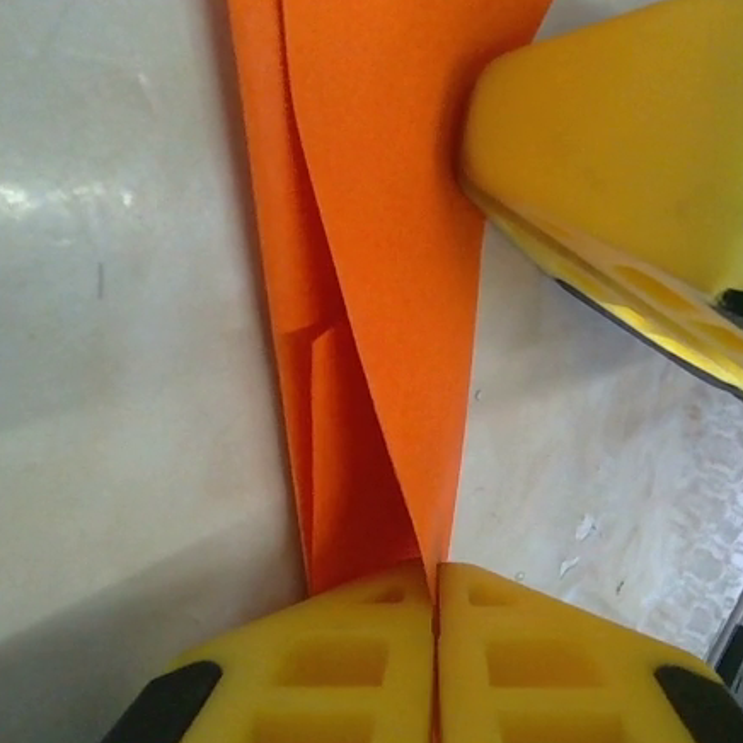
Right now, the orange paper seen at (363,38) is 72 mm from the gripper tips.
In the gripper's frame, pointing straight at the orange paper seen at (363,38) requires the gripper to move up.
